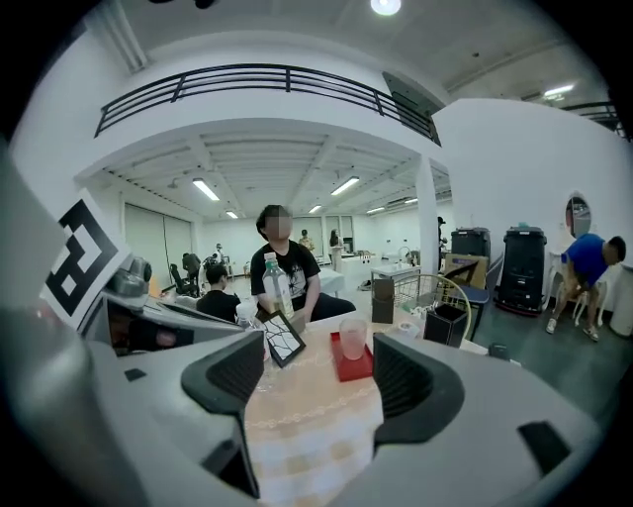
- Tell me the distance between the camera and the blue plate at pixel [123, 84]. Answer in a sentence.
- I can't spot any blue plate.
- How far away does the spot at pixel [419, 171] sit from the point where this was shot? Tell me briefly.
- Estimated at 2.08 m.
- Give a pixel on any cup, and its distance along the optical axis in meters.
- [353, 341], 0.36 m
